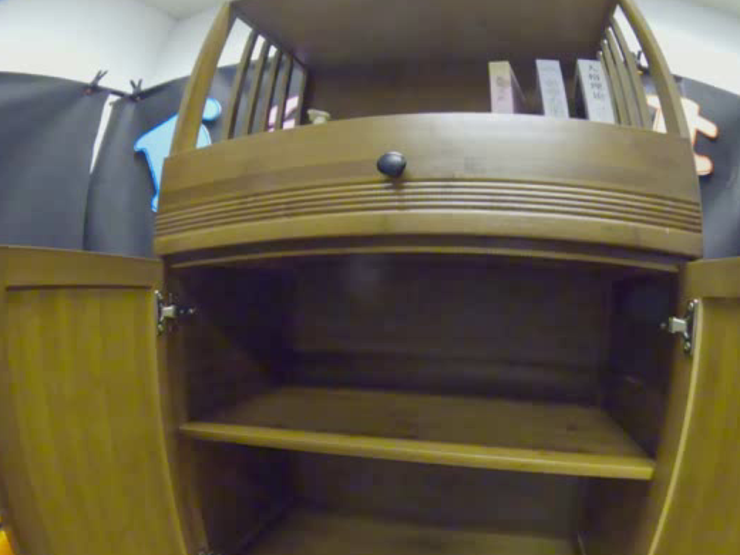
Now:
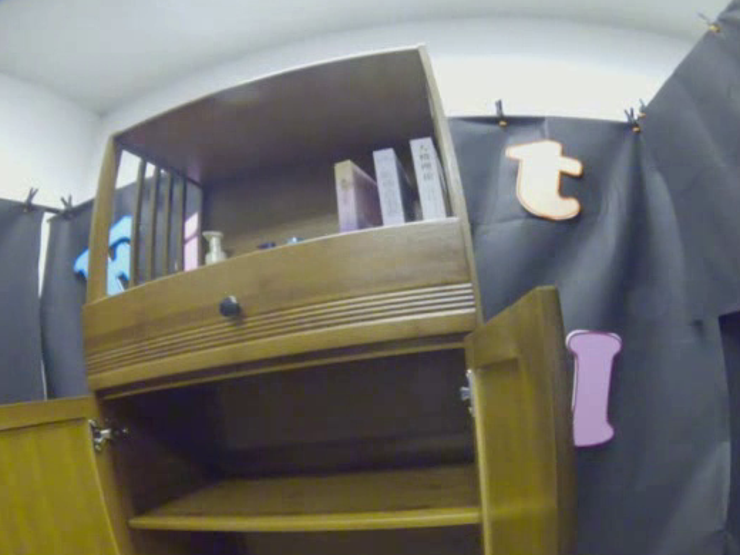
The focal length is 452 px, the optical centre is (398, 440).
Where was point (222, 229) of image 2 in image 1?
[330, 111]
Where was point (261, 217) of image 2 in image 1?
[379, 105]
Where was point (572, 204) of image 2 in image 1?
[705, 162]
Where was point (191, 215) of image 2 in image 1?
[293, 96]
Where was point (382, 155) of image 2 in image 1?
[546, 65]
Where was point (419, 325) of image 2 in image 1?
[636, 233]
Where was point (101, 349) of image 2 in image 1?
[184, 205]
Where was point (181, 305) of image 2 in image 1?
[314, 158]
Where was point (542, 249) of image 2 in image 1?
hidden
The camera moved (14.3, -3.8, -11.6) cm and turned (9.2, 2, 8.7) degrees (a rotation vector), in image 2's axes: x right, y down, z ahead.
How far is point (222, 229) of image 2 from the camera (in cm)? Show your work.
Match in image 1: (330, 111)
Lens distortion: too large to triangulate
Depth by eye ≈ 88.3 cm
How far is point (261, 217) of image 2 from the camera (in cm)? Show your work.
Match in image 1: (379, 105)
Lens distortion: too large to triangulate
Depth by eye ≈ 87.1 cm
